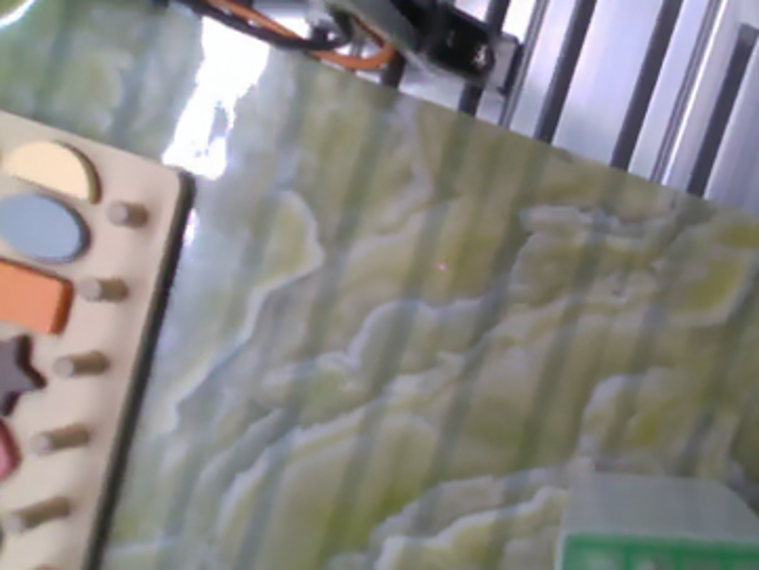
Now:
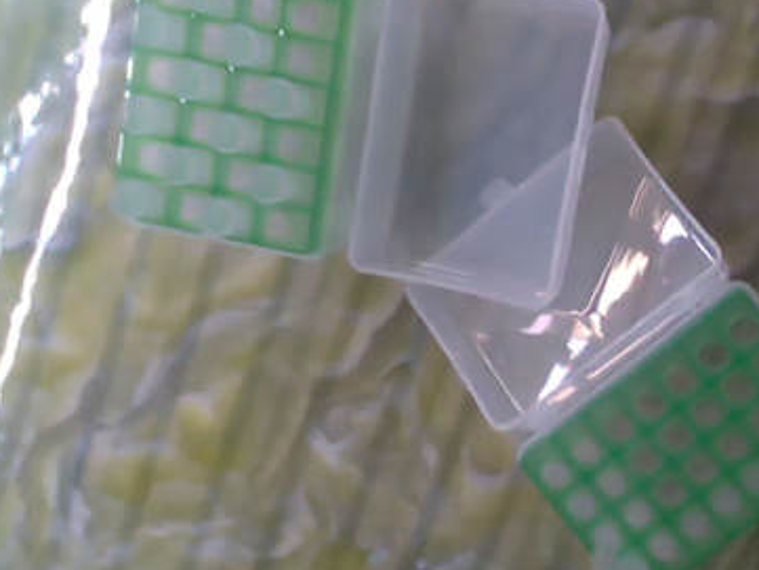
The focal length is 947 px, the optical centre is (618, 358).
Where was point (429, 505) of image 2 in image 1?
out of view
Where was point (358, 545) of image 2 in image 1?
out of view
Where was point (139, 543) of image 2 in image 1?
out of view
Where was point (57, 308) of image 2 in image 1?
out of view
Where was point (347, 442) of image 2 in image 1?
out of view
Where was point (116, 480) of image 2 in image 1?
out of view
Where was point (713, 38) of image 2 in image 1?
out of view
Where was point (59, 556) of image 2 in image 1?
out of view
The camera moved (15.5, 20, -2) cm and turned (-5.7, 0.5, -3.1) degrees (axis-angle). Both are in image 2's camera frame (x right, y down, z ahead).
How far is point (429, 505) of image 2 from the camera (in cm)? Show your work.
Match in image 1: out of view, so can't triangulate
Depth ≈ 55.4 cm
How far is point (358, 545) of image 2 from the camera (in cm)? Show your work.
Match in image 1: out of view, so can't triangulate
Depth ≈ 56.0 cm
